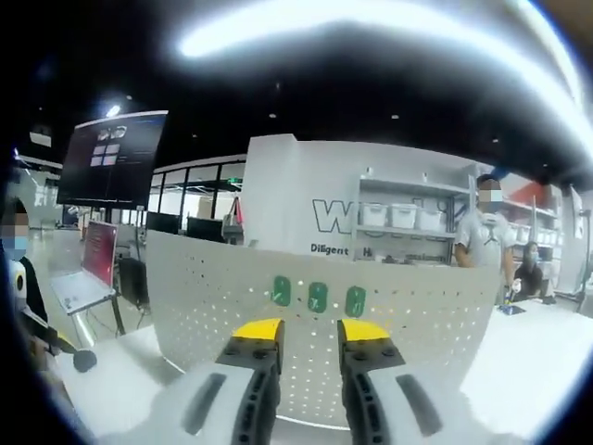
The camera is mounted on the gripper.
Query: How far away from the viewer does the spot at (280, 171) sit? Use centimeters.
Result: Close to 280.9 cm.
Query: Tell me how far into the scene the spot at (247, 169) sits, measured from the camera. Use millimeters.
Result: It's about 2897 mm away.
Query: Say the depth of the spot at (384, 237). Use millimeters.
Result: That's 2467 mm.
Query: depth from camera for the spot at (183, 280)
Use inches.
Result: I'd estimate 12.4 in.
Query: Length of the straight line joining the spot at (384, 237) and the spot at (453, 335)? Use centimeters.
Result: I'd say 239.1 cm.
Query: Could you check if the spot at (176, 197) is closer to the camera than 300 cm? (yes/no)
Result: No
